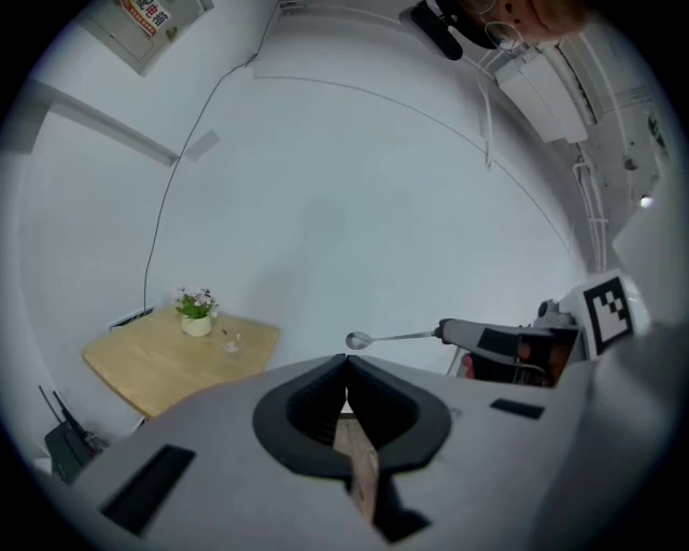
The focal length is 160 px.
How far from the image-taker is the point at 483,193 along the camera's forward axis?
2.605ft

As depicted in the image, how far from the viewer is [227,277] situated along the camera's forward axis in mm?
731

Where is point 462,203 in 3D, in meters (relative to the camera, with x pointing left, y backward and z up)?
(-0.687, -0.791, 0.418)

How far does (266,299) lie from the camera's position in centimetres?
77.1

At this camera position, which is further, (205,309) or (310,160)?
(310,160)

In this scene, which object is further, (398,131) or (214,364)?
(398,131)

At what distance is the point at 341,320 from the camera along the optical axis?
31.98 inches

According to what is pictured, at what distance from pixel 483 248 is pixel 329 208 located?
97.3 centimetres

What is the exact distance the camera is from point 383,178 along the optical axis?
73.2 centimetres

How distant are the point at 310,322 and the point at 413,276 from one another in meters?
0.588

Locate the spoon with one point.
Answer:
(377, 339)

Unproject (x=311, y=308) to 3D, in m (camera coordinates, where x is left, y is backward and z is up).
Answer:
(0.169, -0.793, -0.168)

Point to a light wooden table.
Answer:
(162, 362)

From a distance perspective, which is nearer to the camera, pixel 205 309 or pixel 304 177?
pixel 205 309

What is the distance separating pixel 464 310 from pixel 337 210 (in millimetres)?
976

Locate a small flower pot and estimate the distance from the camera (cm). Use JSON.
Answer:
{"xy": [196, 324], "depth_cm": 49.8}

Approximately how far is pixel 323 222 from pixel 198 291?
2.060ft

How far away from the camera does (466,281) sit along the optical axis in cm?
86.7

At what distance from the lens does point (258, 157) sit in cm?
66.5

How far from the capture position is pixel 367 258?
0.782 m
